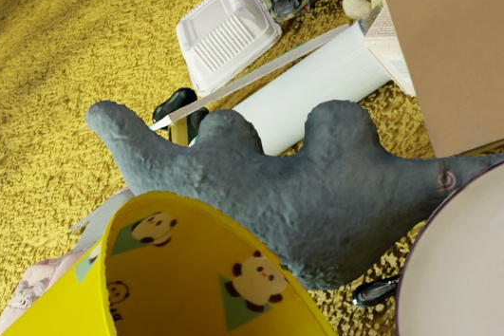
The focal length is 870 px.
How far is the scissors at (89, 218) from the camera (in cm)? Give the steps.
Edge pixels: (171, 134), (78, 231)
Real size across the view ≈ 15.7 cm
Size in the image = √((171 - 78)² + (231 - 134)²) = 134 px
Depth = focal length · real size / size in the image = 870 · 15.7 / 134 = 101.9 cm
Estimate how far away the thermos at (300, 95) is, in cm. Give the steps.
Edge pixels: (256, 130), (371, 53)
Real size across the view ≈ 13.8 cm
Size in the image = √((371 - 256)² + (130 - 53)²) = 138 px
Depth = focal length · real size / size in the image = 870 · 13.8 / 138 = 87.0 cm
